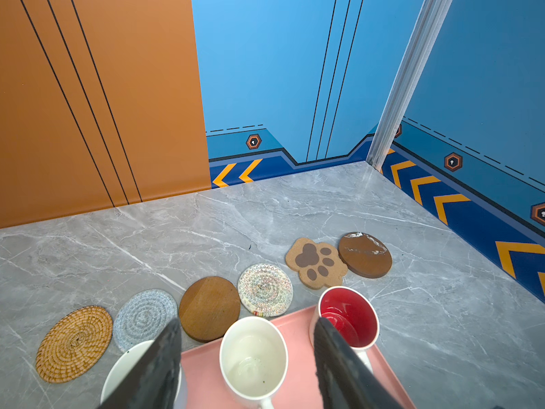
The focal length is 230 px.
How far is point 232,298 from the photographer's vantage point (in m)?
0.418

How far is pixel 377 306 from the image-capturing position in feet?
1.482

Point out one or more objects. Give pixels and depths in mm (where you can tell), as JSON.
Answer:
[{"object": "red-inside cup", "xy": [349, 317], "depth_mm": 399}, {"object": "plain white cup", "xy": [253, 357], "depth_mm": 345}, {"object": "pale cup", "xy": [124, 369]}]

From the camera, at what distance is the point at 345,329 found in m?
0.401

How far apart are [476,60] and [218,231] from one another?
70.1 centimetres

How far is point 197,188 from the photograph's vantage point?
67.0 centimetres

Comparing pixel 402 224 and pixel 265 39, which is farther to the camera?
pixel 402 224

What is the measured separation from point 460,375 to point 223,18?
71.8 centimetres

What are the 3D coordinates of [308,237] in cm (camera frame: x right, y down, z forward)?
(8.2, 7.3, 55.8)

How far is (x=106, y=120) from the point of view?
0.472m

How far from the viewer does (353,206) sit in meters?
0.656

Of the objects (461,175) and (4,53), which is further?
(461,175)

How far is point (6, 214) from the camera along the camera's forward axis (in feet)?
1.629

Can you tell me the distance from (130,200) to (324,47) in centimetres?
63.8

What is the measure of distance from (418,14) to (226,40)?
0.513 metres

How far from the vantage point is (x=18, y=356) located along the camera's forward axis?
0.323m

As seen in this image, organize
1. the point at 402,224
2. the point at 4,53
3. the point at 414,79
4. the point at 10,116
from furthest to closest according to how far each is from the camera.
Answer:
the point at 414,79
the point at 402,224
the point at 10,116
the point at 4,53

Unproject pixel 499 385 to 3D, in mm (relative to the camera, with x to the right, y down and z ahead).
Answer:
(333, 251, 383)
